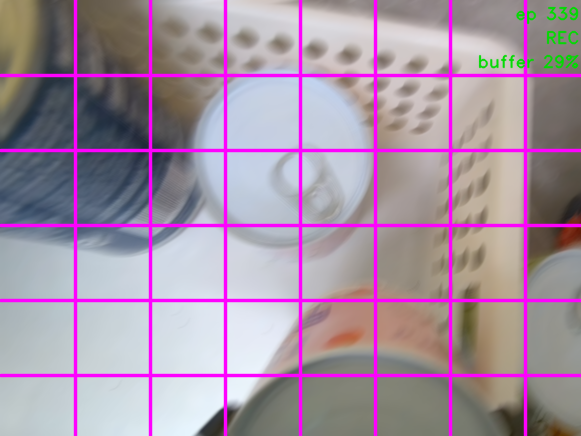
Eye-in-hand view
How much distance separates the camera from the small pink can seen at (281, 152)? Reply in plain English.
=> It's about 14.5 centimeters away.
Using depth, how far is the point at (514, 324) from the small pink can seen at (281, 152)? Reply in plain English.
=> 11.3 centimeters or so.
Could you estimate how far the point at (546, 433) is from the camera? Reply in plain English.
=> Around 13.0 centimeters.
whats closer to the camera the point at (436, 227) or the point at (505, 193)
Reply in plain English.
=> The nearer one is the point at (505, 193).
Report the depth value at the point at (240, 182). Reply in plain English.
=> Roughly 14.5 centimeters.
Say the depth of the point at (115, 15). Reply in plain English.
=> I'd estimate 16.5 centimeters.
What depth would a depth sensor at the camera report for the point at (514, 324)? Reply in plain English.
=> I'd estimate 9.8 centimeters.
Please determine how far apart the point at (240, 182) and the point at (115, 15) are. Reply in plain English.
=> 8.8 centimeters
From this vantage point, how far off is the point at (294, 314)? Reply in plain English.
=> The depth is 18.9 centimeters.
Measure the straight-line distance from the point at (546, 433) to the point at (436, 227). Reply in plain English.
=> 11.3 centimeters
